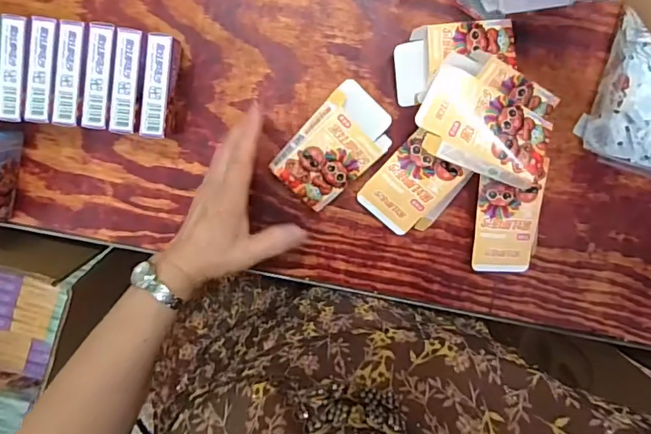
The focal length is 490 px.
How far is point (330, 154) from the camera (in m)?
0.470
